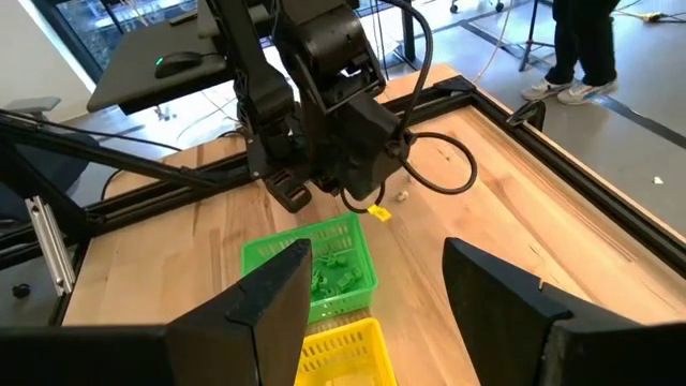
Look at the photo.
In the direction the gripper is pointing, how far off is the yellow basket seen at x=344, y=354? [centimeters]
18 centimeters.
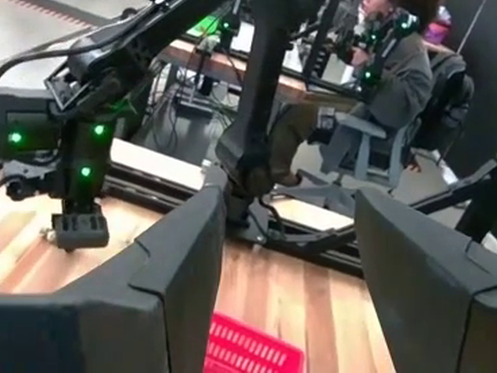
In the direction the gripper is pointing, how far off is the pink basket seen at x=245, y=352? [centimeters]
28 centimeters.
